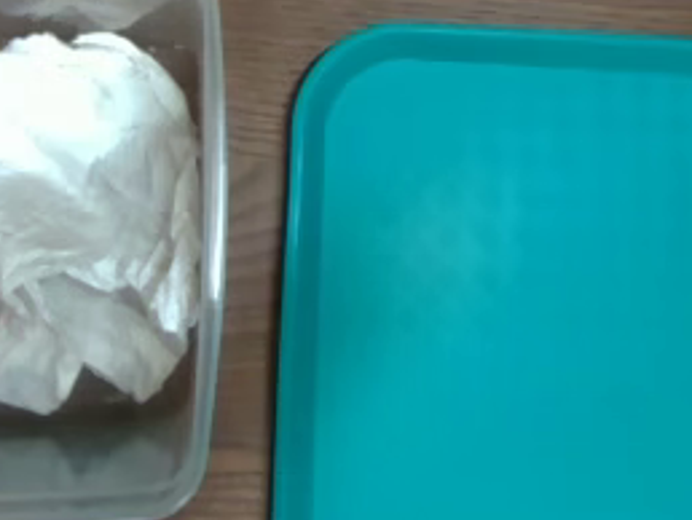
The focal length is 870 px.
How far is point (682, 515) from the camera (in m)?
0.38
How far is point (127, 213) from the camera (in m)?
0.35
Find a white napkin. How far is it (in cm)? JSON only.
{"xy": [41, 167], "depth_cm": 34.7}
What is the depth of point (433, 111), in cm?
39.3
